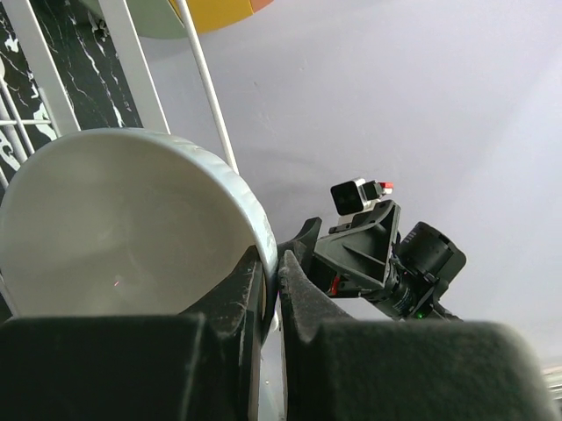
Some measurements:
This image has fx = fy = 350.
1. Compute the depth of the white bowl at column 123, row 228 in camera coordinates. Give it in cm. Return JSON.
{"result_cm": 17.2}
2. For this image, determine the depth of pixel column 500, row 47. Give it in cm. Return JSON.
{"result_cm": 52.1}
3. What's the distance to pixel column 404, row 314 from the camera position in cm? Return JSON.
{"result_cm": 41.7}
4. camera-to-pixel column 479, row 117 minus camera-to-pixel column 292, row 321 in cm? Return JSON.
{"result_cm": 47.0}
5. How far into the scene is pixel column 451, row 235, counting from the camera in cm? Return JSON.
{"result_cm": 61.7}
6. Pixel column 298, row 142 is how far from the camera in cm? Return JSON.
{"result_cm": 56.4}
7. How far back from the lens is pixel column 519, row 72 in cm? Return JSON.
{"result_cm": 53.0}
